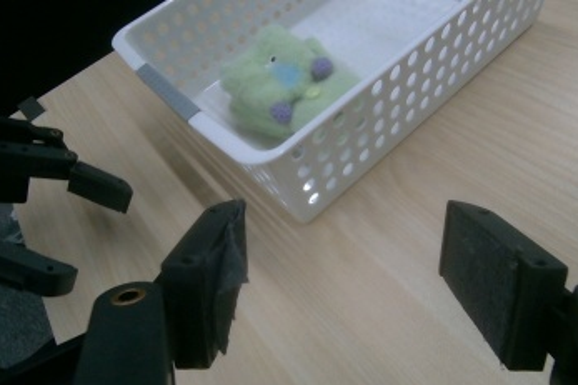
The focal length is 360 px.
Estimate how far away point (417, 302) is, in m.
0.20
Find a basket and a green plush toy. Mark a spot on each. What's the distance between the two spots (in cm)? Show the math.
Basket: pixel (415, 45), depth ~ 20.4 cm
Green plush toy: pixel (284, 80), depth ~ 26.2 cm
Difference across the image ~ 7.9 cm
Depth difference = 26.2 - 20.4 = 5.8 cm
Straight-line distance = sqrt(difference across the image**2 + depth difference**2) = sqrt(7.9**2 + 5.8**2) = 9.8 cm
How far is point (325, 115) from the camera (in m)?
0.18
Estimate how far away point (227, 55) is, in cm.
35.1
